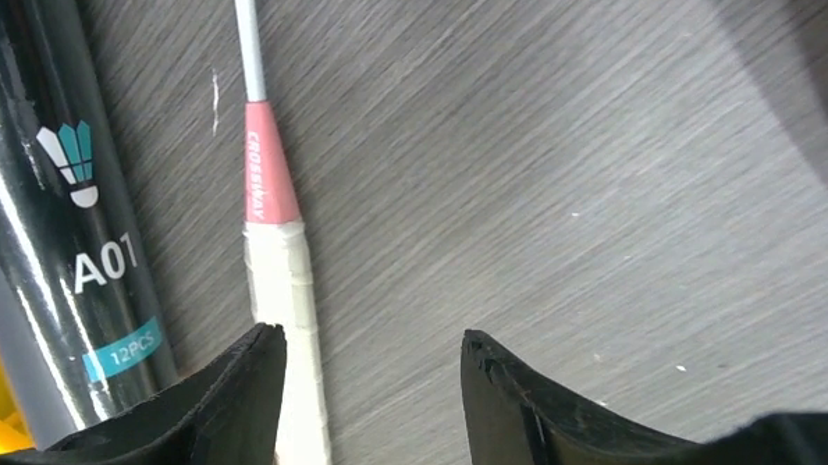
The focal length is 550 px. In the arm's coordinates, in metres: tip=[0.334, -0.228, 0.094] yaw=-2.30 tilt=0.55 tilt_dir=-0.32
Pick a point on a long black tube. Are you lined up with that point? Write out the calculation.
Long black tube: pixel (38, 220)
Going straight down, the gripper lands at: (420, 243)
Offset right in the picture ≈ -0.127 m
Offset up in the picture ≈ 0.017 m
Picture right, in the arm's axes = (cos(yaw), sin(yaw)) = (cos(-2.30), sin(-2.30)) = (-0.666, -0.746)
Picture up, in the arm's axes = (-sin(yaw), cos(yaw)) = (0.746, -0.666)
Move = offset right × picture right + offset up × picture up = -0.127 × (-0.666, -0.746) + 0.017 × (0.746, -0.666) = (0.097, 0.083) m
New position = tip + move = (0.334, -0.228) + (0.097, 0.083) = (0.431, -0.145) m
Length of the move = √(0.097² + 0.083²) = 0.128 m
Lined up (within 0.02 m)? 0.128 ≥ 0.02, so no
